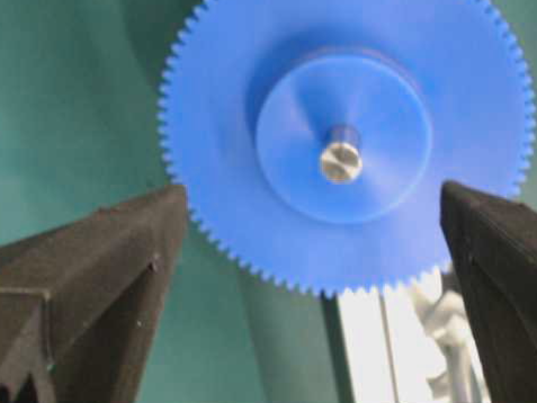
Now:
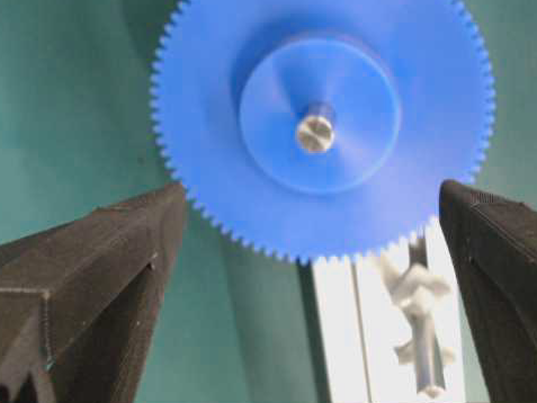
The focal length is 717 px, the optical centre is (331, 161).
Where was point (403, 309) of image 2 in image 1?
[437, 339]
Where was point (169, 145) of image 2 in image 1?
[179, 173]
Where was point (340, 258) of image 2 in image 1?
[368, 290]
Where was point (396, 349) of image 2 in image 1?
[430, 381]
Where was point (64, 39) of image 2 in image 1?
[65, 58]
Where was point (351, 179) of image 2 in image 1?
[379, 208]
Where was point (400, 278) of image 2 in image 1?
[432, 307]
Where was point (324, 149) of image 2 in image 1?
[351, 178]
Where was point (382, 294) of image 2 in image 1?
[412, 324]
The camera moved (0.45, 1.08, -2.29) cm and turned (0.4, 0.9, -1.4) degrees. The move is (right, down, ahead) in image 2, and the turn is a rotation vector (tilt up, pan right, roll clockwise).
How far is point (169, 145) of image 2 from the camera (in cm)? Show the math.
Match in image 1: (179, 173)
Lens distortion: small
Without the rotation = (179, 173) rotated by (-0.4, -0.9, 1.4) degrees = (167, 174)
Disparity in y = 174 - 145 = 29 px
Pixels from centre = 174 - 161 = 13 px
Depth = (focal length × move down - pixels from centre × move ahead) / disparity = (717 × 1.08 - 13 × (-2.29)) / 29 = (774.36 - (-29.77)) / 29 = 804.13 / 29 = 27.7 cm
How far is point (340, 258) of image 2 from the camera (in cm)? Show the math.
Match in image 1: (368, 290)
Lens distortion: small
Without the rotation = (368, 290) rotated by (-0.4, -0.9, 1.4) degrees = (354, 296)
Disparity in y = 296 - 258 = 38 px
Pixels from centre = 296 - 161 = 135 px
Depth = (focal length × move down - pixels from centre × move ahead) / disparity = (717 × 1.08 - 135 × (-2.29)) / 38 = (774.36 - (-309.15)) / 38 = 1083.51 / 38 = 28.5 cm
